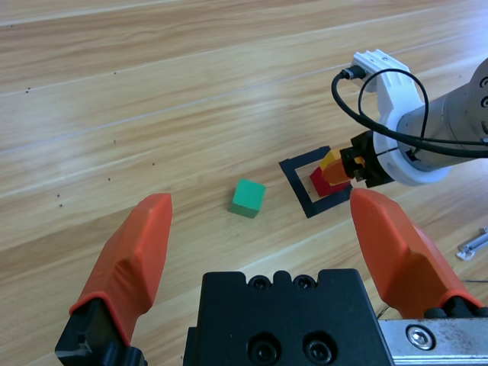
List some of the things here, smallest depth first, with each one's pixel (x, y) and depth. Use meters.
1. metal bracket: [462, 341]; 0.067 m
2. green cube: [248, 197]; 0.422 m
3. red cube: [322, 187]; 0.476 m
4. black square frame: [289, 166]; 0.500 m

